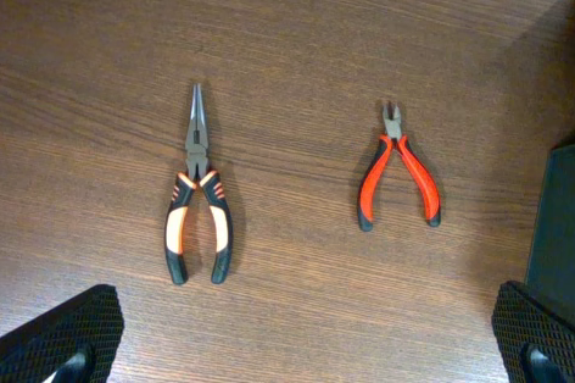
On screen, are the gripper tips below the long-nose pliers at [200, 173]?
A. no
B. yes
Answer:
B
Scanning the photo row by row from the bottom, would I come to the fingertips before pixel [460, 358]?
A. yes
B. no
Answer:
B
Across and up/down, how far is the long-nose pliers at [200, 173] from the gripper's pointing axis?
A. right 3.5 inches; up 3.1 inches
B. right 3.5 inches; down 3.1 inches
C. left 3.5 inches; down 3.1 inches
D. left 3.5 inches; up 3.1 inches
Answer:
C
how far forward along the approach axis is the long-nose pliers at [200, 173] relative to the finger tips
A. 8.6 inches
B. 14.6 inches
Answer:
A
